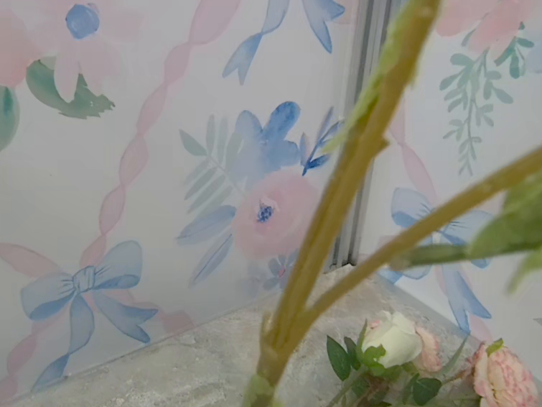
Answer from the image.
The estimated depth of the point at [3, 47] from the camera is fifteen inches.
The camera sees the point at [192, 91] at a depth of twenty inches.
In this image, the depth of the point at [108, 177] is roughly nineteen inches.
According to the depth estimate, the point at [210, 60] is twenty inches from the camera.
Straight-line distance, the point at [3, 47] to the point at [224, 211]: twelve inches.
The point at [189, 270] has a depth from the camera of twenty-four inches.
